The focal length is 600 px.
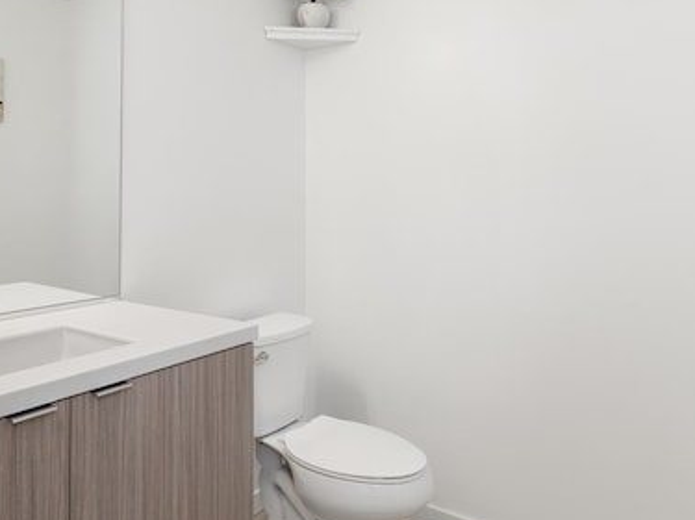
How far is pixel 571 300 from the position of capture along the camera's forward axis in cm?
196

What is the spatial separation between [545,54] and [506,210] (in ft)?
1.66

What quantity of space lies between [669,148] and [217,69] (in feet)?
4.71

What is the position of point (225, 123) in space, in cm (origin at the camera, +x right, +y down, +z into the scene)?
(-43, -48, 210)

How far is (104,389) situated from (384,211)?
140 cm

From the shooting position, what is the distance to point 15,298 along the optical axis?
154 centimetres

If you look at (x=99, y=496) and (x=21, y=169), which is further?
(x=21, y=169)

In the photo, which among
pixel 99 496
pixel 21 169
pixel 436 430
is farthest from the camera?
pixel 436 430

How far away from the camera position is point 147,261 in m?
1.86

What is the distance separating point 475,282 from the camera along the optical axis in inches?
83.9

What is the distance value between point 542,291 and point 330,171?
94cm

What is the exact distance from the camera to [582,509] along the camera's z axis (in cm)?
197

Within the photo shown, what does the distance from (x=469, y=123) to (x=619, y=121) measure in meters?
0.47

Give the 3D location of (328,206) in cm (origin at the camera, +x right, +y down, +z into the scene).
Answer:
(-8, -22, 246)

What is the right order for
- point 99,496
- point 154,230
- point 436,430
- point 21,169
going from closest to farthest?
point 99,496, point 21,169, point 154,230, point 436,430

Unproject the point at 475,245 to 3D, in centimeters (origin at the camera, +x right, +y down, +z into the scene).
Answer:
(44, -5, 212)

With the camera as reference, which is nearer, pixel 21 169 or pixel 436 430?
pixel 21 169

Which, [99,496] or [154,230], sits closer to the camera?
[99,496]

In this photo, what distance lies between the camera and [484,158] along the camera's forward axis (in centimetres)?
209

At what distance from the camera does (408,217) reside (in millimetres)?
2250

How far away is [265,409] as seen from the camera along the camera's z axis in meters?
1.96

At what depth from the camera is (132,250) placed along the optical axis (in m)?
1.81

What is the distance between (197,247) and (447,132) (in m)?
0.96
